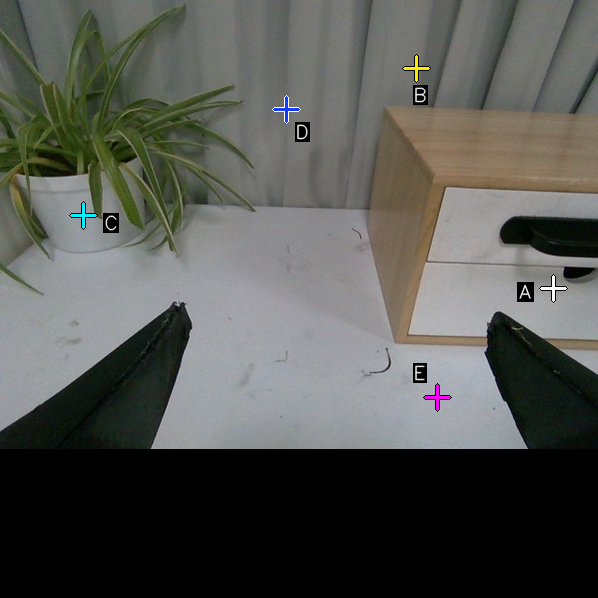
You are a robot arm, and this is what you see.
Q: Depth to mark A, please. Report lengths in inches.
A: From the lens, mark A is about 14.8 inches away.
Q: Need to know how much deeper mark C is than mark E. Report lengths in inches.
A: From the camera, mark C is more distant than mark E by 5.5 inches.
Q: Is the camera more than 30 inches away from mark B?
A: No.
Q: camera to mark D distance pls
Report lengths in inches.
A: From where the picture was taken, mark D is about 23.7 inches away.
